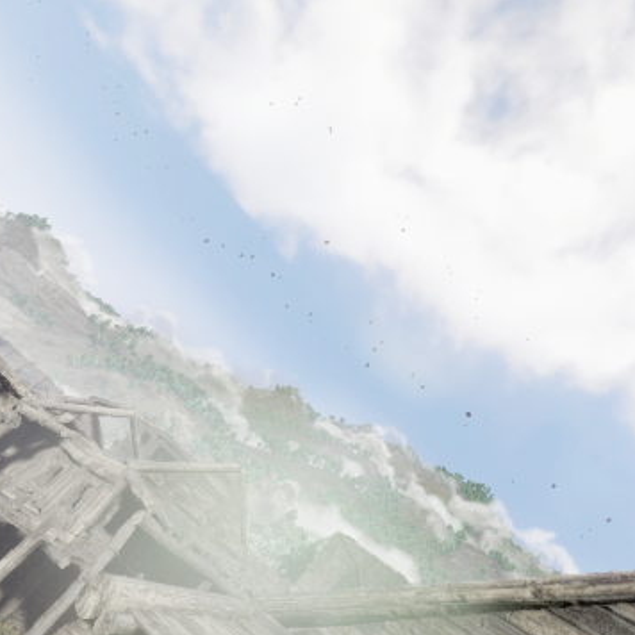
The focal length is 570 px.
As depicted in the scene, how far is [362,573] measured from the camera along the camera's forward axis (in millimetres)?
35453

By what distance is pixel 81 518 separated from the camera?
19.8 metres

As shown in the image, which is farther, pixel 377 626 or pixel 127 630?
pixel 377 626

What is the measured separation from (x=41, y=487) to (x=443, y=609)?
1997cm

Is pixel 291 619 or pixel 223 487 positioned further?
pixel 223 487

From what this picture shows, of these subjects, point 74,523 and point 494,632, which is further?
point 74,523

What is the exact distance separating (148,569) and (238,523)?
4.54m

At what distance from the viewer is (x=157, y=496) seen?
2191 centimetres

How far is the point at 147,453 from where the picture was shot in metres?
44.6

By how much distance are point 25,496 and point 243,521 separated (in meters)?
9.59

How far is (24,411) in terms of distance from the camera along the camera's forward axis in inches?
902

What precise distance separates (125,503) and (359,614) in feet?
53.9

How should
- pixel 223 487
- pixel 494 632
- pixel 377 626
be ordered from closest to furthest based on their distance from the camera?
pixel 494 632, pixel 377 626, pixel 223 487

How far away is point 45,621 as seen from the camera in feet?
55.5

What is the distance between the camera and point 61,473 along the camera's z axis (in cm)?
2248

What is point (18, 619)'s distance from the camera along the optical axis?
18626 mm

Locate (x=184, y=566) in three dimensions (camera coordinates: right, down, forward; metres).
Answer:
(-5.29, 10.24, 22.66)

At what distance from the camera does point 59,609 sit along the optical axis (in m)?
17.1

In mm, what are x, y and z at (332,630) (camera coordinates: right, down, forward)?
(201, 4023, 6799)

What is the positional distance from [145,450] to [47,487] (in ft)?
76.8

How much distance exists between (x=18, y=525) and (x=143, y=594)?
14413 mm

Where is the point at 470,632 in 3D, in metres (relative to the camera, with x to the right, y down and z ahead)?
(1.80, 3.74, 6.11)

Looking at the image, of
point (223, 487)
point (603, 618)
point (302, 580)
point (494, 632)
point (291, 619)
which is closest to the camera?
point (603, 618)
